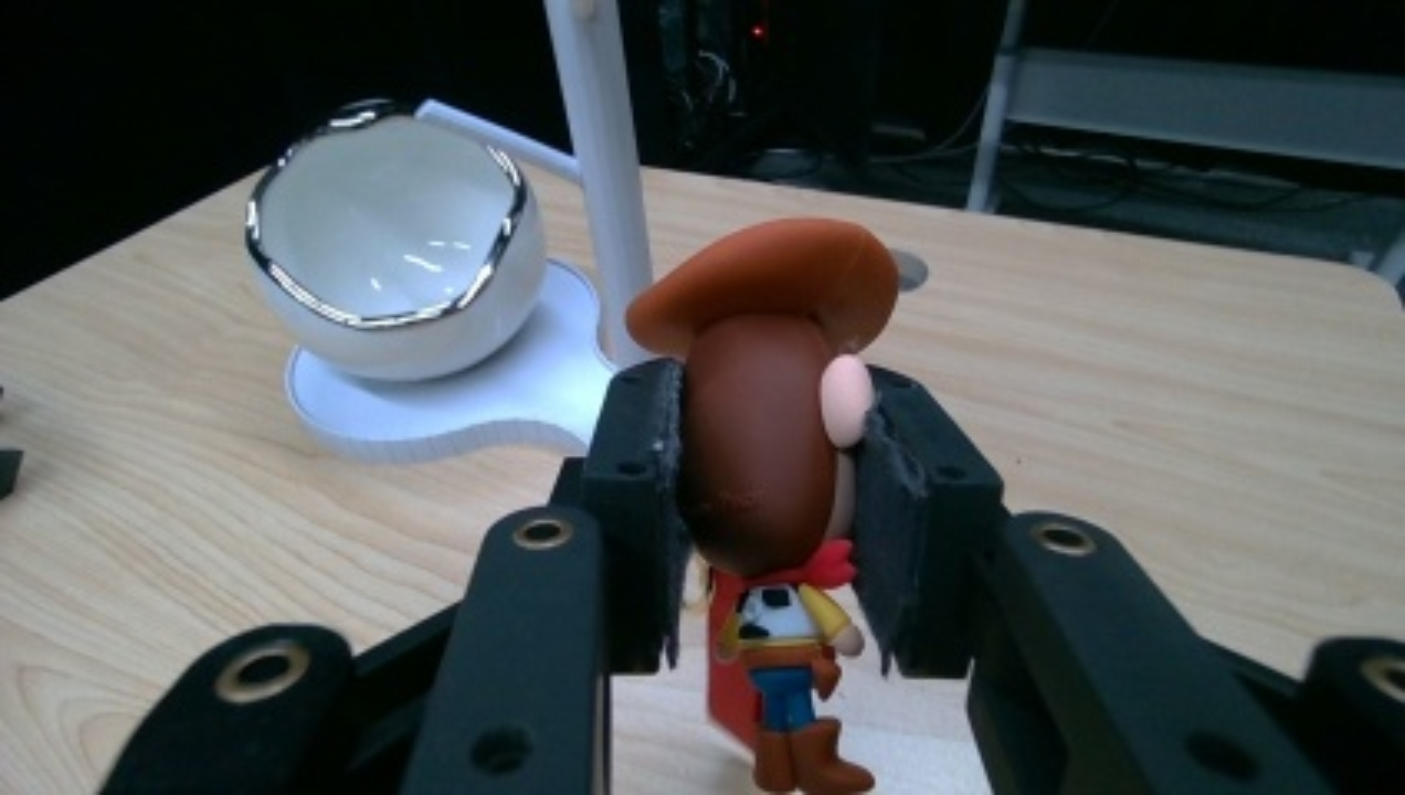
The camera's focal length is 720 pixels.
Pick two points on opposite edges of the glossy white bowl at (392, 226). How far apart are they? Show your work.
Physical size ≈ 13.5 cm
Opposite edges: (253, 192), (533, 304)
Apparent size = √((533 − 253)² + (304 − 192)²) = 302 px
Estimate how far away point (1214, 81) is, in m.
1.282
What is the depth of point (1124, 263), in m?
0.409
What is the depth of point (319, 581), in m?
0.291
